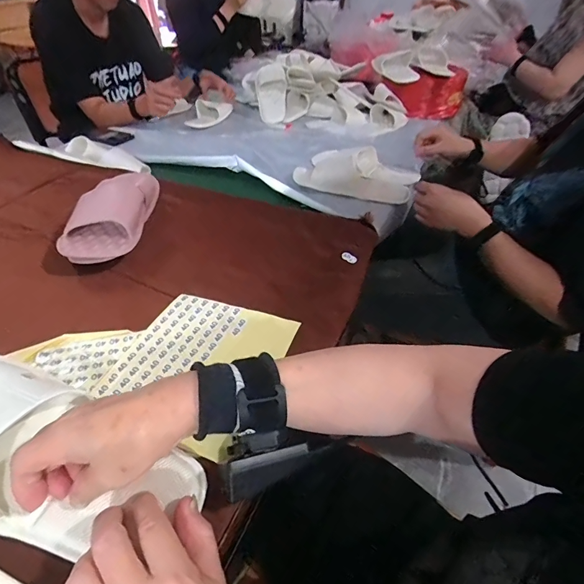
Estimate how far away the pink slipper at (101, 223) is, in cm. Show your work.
Edge pixels: (134, 173), (86, 264)
Actual size across the line of sight ≈ 15.3 cm
Size in the image = √((134 - 86)² + (264 - 173)²) = 103 px
Focal length ≈ 370 px
Depth = focal length · actual size / size in the image = 370 · 15.3 / 103 = 55.0 cm
